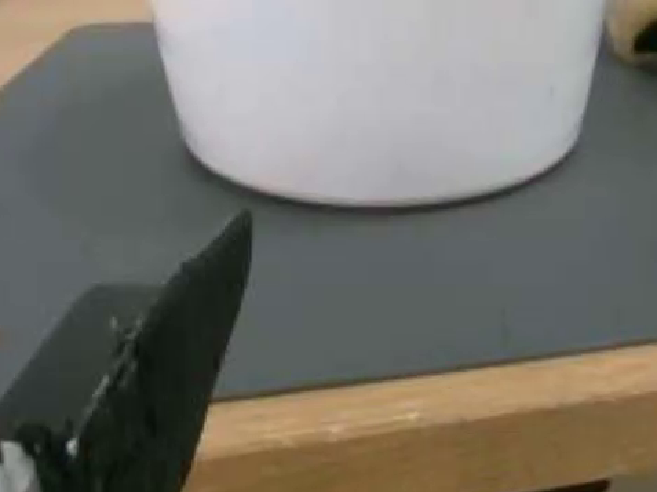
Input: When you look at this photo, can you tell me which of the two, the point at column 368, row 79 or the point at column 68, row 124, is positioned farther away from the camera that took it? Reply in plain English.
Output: Of the point at column 368, row 79 and the point at column 68, row 124, the more remote from the camera is the point at column 68, row 124.
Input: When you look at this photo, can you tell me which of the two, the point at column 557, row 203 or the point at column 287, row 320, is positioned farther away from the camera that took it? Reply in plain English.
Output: Of the point at column 557, row 203 and the point at column 287, row 320, the more remote from the camera is the point at column 557, row 203.
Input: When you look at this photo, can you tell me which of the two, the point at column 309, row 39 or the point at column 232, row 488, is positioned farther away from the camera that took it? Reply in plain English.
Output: Of the point at column 309, row 39 and the point at column 232, row 488, the more remote from the camera is the point at column 309, row 39.
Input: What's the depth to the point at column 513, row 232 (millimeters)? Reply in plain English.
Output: In camera coordinates, the point at column 513, row 232 has a depth of 238 mm.
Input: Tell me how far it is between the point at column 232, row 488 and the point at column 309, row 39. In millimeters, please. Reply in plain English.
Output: The actual distance between the point at column 232, row 488 and the point at column 309, row 39 is close to 109 mm.
